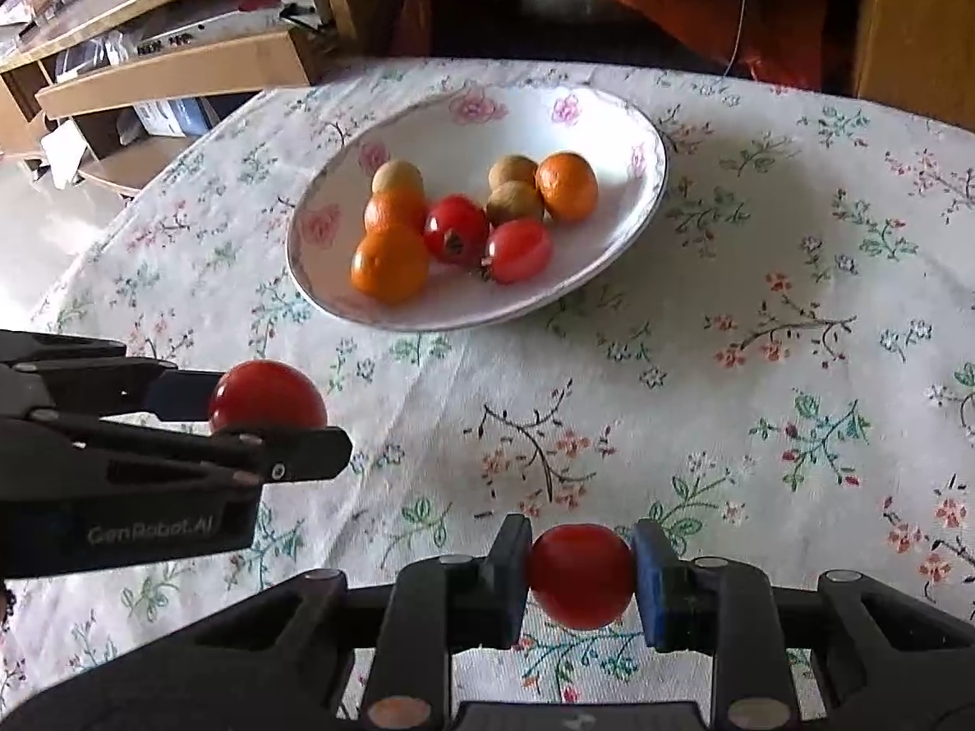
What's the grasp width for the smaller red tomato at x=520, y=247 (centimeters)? ~3 cm
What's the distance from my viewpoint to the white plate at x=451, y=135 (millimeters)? ~319 mm
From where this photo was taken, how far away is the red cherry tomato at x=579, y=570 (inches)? ~5 in
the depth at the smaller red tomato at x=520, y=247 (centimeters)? ~24 cm
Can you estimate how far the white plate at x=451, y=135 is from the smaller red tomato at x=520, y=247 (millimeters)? ~123 mm
